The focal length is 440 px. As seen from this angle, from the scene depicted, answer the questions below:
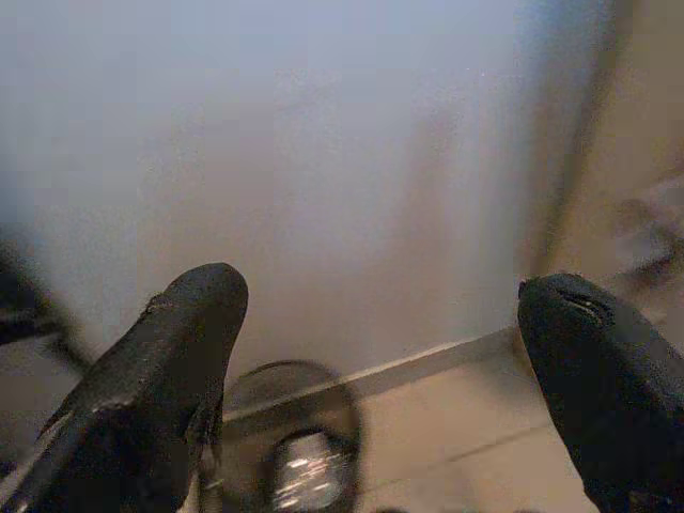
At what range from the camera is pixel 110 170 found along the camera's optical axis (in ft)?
1.45

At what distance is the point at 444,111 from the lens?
52.1 centimetres

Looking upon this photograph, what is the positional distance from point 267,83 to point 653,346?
0.43m

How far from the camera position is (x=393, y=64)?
0.46m

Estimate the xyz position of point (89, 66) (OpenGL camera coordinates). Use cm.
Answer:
(-22.1, 16.3, -37.4)

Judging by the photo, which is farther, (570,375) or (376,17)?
(376,17)

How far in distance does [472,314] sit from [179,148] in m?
0.62

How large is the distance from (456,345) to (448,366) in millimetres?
62

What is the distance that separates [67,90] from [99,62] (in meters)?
0.04

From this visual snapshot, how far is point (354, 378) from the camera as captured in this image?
0.86 meters

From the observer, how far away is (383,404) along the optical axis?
0.91 meters

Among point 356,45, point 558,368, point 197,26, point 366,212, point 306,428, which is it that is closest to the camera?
point 558,368

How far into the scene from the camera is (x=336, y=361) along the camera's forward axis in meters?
0.82

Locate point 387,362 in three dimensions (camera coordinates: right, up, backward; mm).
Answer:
(83, -215, -872)

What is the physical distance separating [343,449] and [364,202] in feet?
1.58

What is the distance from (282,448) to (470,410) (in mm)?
376

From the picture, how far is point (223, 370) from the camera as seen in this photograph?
8.7 centimetres

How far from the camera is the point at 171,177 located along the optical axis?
18.44 inches

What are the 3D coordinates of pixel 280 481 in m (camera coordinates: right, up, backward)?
(-0.119, -0.411, -0.789)

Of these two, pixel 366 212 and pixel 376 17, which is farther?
pixel 366 212

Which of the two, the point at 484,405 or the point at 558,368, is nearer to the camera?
the point at 558,368

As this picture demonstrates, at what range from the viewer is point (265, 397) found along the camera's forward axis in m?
0.82

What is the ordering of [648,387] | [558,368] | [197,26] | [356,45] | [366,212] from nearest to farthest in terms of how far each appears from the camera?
[648,387]
[558,368]
[197,26]
[356,45]
[366,212]
